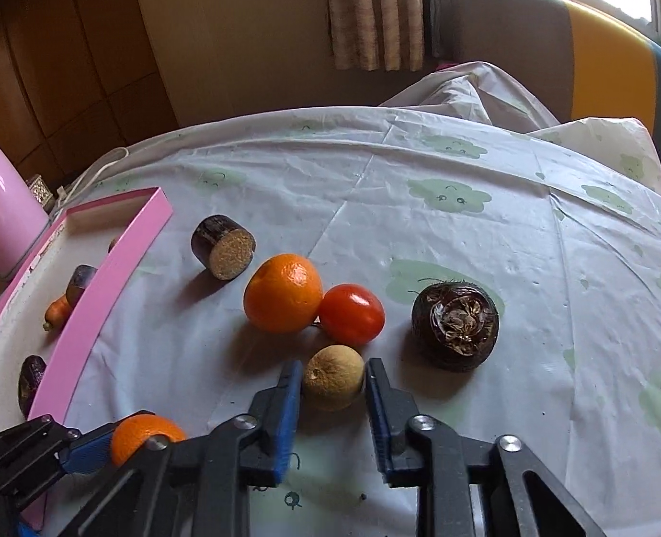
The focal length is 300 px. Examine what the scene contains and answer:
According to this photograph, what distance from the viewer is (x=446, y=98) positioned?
1.471ft

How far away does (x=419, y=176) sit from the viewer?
0.760 ft

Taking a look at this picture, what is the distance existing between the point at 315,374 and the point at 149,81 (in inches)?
71.28

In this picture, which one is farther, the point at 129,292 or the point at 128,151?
the point at 128,151

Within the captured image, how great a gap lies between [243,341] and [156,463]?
95 millimetres

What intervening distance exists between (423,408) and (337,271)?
0.091 m

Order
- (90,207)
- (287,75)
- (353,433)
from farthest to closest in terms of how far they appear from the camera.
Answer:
(287,75)
(90,207)
(353,433)

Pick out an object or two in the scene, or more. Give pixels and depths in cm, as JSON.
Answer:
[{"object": "dark wrinkled fruit", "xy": [454, 325], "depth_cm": 11.4}, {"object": "red tomato", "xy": [351, 314], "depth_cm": 12.8}, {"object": "small tan round fruit", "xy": [332, 376], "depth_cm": 10.7}]

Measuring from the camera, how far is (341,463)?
100 mm

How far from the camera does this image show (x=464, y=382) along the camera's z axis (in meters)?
0.117

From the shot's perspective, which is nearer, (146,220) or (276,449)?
(276,449)

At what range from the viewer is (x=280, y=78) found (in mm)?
1096

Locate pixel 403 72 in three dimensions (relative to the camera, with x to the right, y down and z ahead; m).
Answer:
(0.259, -0.713, 0.868)

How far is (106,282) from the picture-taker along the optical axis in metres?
0.167

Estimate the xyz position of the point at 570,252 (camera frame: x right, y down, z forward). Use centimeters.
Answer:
(17.1, -1.5, 15.8)

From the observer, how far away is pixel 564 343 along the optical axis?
118 millimetres

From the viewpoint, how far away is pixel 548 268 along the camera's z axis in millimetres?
153

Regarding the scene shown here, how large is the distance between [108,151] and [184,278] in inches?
56.47
